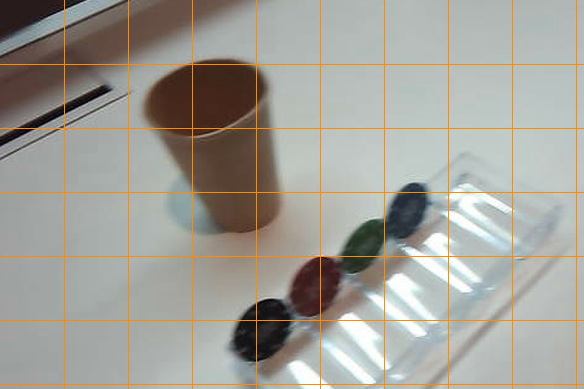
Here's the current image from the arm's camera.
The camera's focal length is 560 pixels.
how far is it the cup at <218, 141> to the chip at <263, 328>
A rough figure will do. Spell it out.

Eleven centimetres.

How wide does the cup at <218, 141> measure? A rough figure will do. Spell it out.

Six centimetres.

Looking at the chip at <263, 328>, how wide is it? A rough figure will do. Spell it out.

Four centimetres.

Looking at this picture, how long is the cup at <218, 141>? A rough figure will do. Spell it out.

Eleven centimetres.

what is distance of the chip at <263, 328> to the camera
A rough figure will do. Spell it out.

Thirty centimetres.

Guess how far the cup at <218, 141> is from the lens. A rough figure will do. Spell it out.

Thirty-one centimetres.

